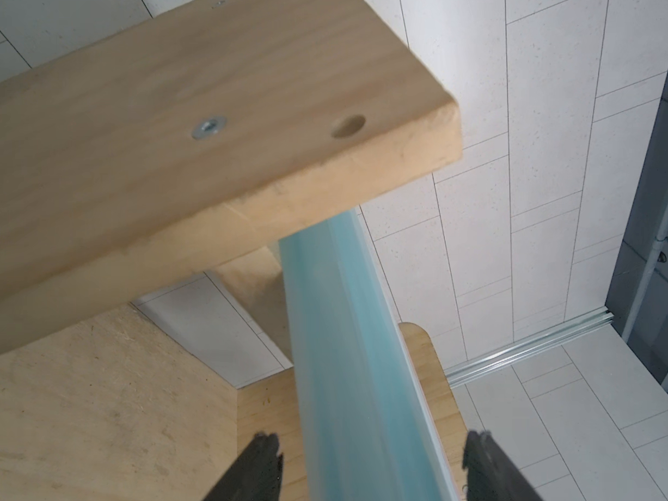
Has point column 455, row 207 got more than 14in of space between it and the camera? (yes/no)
Yes
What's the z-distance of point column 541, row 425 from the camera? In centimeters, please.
That's 75.9cm.
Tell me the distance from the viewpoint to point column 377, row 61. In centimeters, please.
Somewhere near 10.0cm.
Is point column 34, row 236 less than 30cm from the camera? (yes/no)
Yes
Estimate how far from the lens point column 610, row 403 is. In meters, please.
The camera is 0.731m from point column 610, row 403.
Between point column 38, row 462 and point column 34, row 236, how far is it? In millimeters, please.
Just about 229mm.
